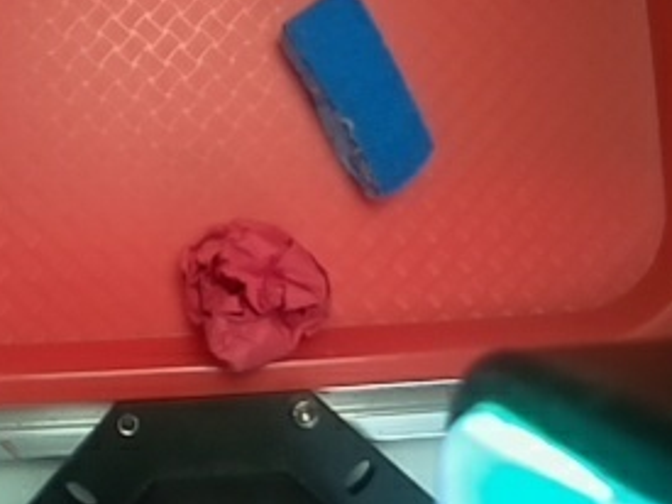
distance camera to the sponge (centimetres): 28.6
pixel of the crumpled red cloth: (252, 297)
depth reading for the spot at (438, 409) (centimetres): 30.3
